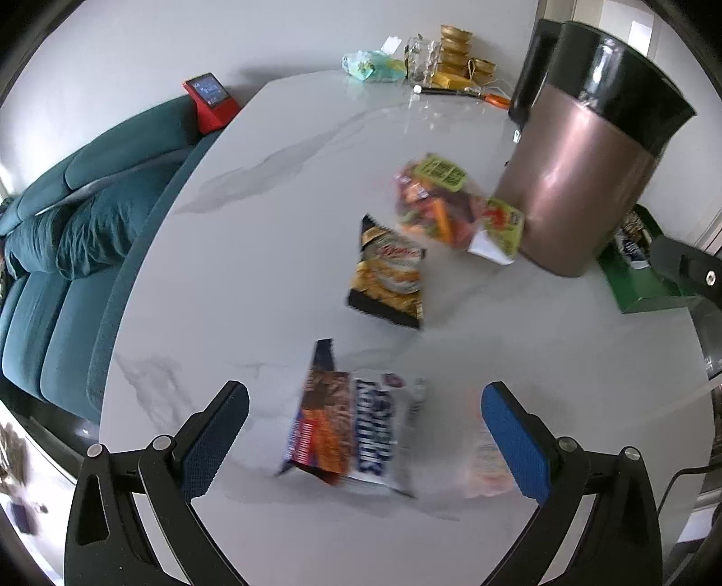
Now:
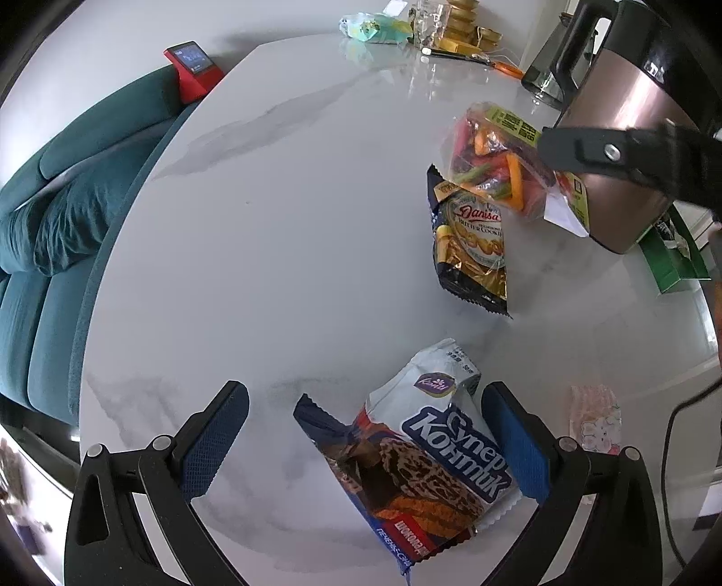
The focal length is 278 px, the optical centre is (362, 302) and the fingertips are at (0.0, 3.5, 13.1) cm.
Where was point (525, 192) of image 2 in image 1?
[454, 229]
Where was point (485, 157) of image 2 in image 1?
[417, 202]
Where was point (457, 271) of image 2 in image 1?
[363, 296]
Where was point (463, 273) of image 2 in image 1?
[370, 297]
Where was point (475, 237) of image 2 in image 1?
[391, 269]
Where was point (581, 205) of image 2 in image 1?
[512, 236]
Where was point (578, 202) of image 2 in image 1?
[510, 233]
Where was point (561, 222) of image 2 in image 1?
[485, 253]
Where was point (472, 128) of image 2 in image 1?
[402, 181]
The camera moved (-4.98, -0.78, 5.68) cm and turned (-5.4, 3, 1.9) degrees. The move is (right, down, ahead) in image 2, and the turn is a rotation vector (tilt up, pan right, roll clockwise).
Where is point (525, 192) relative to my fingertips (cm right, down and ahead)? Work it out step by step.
Match in image 1: (454, 229)
Lens distortion: too large to triangulate
Depth ≈ 15.2 cm
Right of the camera ≈ 11.0 cm
Down from the camera ≈ -7.4 cm
Offset = (right, down, depth) − fingertips = (11.0, -7.4, 15.2) − (0.0, 3.5, 13.1) = (11.0, -10.9, 2.1) cm
Between the fingers? no
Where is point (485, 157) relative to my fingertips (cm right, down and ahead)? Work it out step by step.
Match in image 1: (417, 202)
Lens distortion: too large to triangulate
Depth ≈ 14.7 cm
Right of the camera ≈ 7.9 cm
Down from the camera ≈ -9.3 cm
Offset = (right, down, depth) − fingertips = (7.9, -9.3, 14.7) − (0.0, 3.5, 13.1) = (7.9, -12.8, 1.6) cm
Between the fingers? no
